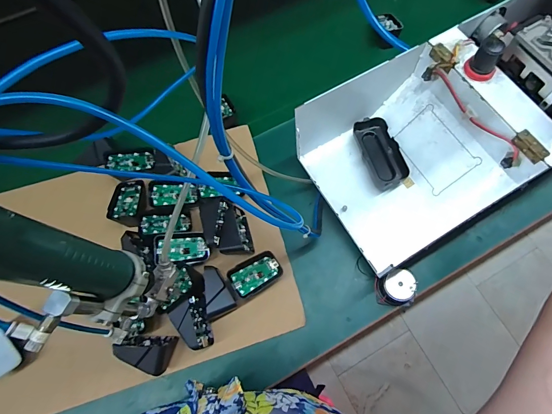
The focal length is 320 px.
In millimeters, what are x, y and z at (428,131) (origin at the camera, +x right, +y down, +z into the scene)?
(221, -110, 442)

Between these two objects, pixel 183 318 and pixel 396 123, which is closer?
pixel 183 318

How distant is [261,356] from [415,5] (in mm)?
731

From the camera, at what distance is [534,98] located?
35.4cm

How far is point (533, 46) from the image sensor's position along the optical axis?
13.15 inches

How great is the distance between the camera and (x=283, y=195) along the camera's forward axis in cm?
51.3

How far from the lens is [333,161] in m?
0.48

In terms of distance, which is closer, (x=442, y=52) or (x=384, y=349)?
(x=442, y=52)

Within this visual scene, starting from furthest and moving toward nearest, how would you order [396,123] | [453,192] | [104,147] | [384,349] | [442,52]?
[384,349], [104,147], [396,123], [453,192], [442,52]

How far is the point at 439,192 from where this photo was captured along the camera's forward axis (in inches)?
17.27

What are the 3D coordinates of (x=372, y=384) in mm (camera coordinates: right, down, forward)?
(318, 580, 1013)

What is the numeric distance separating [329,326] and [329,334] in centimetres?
1.0

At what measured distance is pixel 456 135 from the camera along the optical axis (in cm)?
41.8

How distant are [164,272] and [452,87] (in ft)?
1.34

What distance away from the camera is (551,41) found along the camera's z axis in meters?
0.33

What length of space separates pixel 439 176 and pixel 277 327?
0.31 meters

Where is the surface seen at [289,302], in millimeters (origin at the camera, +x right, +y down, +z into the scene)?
(20, 133, 446)

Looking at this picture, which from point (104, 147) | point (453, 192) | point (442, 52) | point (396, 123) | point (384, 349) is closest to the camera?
point (442, 52)

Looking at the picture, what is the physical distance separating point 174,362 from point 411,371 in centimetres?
87.5

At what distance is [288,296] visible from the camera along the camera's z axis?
0.45 metres

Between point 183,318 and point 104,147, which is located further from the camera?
point 104,147

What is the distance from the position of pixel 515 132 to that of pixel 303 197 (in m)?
0.29

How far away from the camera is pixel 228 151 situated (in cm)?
24.3
